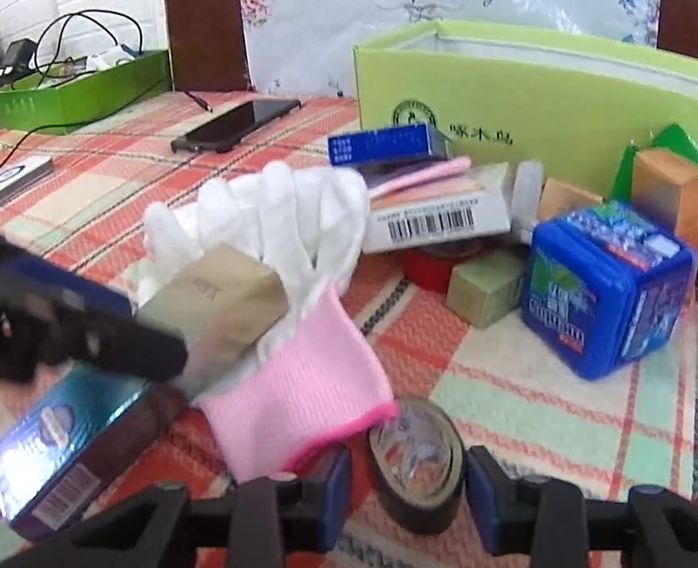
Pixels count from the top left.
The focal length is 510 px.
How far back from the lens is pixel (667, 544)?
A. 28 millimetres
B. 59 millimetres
B.
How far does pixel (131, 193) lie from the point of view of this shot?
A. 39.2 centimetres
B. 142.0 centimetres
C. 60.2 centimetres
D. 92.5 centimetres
A.
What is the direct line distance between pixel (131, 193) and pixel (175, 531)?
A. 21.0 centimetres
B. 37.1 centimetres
B.
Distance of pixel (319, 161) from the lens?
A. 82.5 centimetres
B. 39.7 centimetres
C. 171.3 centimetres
B.
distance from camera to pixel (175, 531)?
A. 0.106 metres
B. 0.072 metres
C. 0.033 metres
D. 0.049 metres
B.
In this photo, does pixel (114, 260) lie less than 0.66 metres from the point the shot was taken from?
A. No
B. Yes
B.
